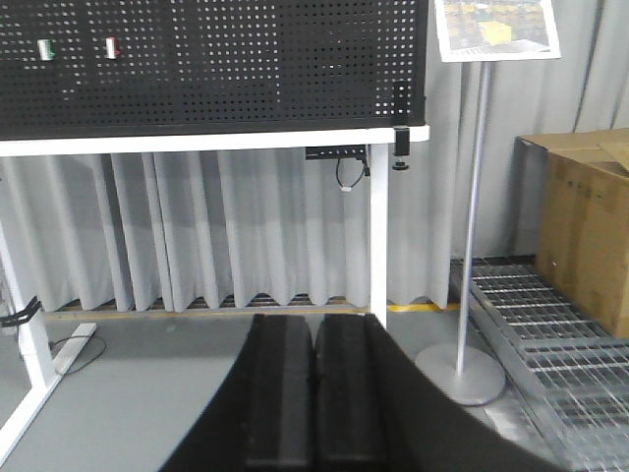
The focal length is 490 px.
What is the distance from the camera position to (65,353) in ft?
5.661

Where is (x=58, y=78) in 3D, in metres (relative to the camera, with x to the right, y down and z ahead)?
(-0.507, -0.287, 0.982)

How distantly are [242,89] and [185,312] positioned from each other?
1.203 meters

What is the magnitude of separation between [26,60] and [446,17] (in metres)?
0.909

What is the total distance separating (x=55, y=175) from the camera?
1.775m

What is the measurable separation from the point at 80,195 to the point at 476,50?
1439mm

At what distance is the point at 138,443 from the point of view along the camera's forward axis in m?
1.351

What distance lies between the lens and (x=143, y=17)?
3.111ft

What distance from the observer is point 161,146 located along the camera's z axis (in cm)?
100.9

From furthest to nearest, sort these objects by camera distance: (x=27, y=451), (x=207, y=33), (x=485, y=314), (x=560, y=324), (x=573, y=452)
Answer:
(x=485, y=314), (x=560, y=324), (x=27, y=451), (x=573, y=452), (x=207, y=33)

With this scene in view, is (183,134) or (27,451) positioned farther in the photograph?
(27,451)

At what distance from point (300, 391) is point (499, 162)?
1.985m

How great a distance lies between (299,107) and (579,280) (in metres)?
1.077

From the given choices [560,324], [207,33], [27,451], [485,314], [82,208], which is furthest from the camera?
[82,208]

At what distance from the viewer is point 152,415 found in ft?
4.757

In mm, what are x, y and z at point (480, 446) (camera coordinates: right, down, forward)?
(23, 31, 69)

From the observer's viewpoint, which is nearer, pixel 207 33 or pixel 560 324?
pixel 207 33

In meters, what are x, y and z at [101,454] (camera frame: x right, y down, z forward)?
(-0.565, 0.619, 1.322)

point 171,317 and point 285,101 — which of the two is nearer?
point 285,101

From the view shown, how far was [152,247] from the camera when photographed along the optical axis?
1888 mm

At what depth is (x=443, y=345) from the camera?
1.676 m

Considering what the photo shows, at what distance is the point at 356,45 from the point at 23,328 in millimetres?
1244

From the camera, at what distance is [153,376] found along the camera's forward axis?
5.315 feet
